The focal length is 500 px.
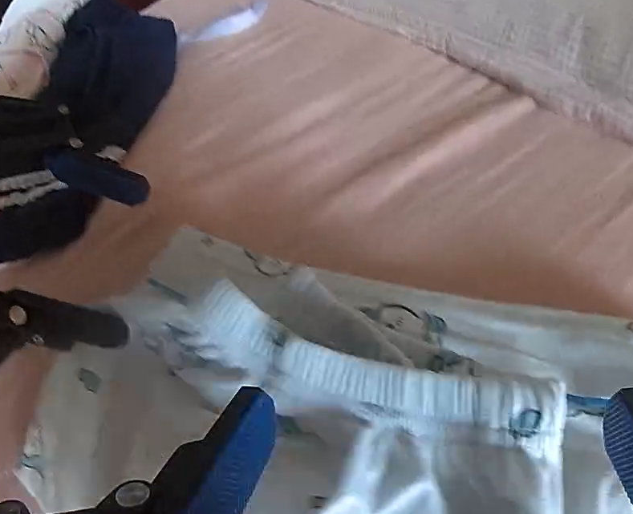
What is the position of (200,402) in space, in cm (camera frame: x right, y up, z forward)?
(-4.6, -5.5, 18.2)

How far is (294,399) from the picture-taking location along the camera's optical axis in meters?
0.168

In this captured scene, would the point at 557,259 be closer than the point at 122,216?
Yes

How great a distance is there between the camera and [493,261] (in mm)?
220

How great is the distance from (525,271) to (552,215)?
0.120 feet

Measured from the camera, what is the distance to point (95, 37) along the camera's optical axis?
1.182 ft

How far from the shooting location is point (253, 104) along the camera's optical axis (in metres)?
0.343

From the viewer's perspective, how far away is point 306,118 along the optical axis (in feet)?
1.043

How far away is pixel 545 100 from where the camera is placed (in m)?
0.255

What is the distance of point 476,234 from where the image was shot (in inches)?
9.13

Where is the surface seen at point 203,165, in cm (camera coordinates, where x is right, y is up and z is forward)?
(-7.6, 5.9, 31.7)

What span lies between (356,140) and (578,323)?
17.8 centimetres

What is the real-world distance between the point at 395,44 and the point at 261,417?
30.5 centimetres

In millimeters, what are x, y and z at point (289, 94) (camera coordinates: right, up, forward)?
(-23, 114, 339)

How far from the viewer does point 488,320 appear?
17.6 centimetres

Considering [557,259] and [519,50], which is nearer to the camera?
[557,259]

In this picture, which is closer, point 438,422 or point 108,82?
point 438,422

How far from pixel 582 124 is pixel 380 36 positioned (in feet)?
0.572

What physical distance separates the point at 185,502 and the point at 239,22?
17.14 inches

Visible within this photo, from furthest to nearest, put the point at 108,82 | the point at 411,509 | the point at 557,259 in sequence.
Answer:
the point at 108,82 > the point at 557,259 > the point at 411,509

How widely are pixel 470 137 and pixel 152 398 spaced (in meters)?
0.214

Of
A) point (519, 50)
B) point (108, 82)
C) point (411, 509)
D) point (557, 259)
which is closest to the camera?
point (411, 509)

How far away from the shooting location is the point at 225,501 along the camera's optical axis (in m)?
0.087
